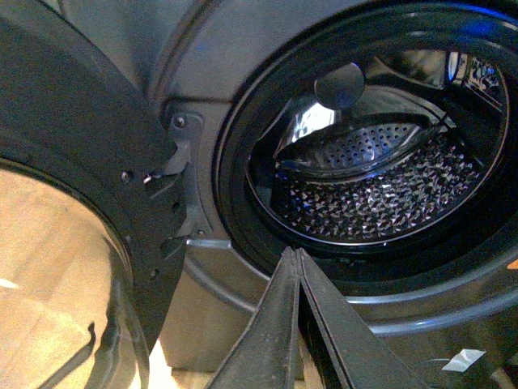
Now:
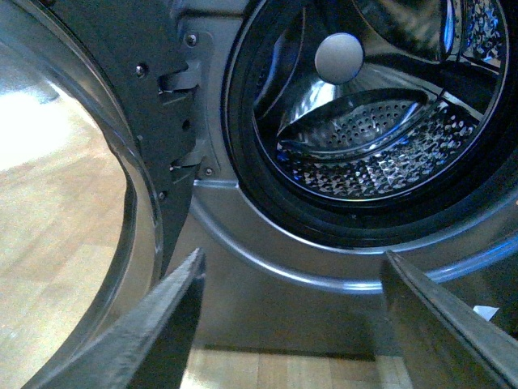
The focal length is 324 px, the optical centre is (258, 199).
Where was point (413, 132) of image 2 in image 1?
[413, 156]
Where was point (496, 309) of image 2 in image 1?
[483, 352]
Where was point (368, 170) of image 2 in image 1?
[366, 193]
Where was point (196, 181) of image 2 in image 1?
[189, 241]
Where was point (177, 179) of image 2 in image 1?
[168, 254]
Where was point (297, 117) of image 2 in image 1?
[295, 138]
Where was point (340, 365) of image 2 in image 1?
out of view
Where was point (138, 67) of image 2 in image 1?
[123, 174]
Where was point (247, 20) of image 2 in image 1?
[236, 106]
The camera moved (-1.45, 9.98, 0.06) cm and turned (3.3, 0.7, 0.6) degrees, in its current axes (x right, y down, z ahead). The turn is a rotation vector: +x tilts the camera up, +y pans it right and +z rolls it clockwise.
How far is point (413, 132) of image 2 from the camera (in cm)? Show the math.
Same point in image 1: (413, 156)
Lens distortion: small
With the camera's turn undone = (413, 156) rotated by (-3.3, -0.7, -0.6) degrees = (407, 173)
Parallax in y = 173 - 132 = 41 px
Pixels from centre = 173 - 199 = -26 px
Depth = (focal length × move down - pixels from centre × move ahead) / parallax = (324 × 9.98 - (-26) × 0.06) / 41 = (3233.52 - (-1.56)) / 41 = 3235.08 / 41 = 78.9 cm
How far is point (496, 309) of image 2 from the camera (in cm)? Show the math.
Same point in image 1: (483, 352)
Lens distortion: small
With the camera's turn undone = (483, 352) rotated by (-3.3, -0.7, -0.6) degrees = (485, 372)
Parallax in y = 372 - 309 = 63 px
Pixels from centre = 372 - 199 = 173 px
Depth = (focal length × move down - pixels from centre × move ahead) / parallax = (324 × 9.98 - 173 × 0.06) / 63 = (3233.52 - 10.38) / 63 = 3223.14 / 63 = 51.2 cm
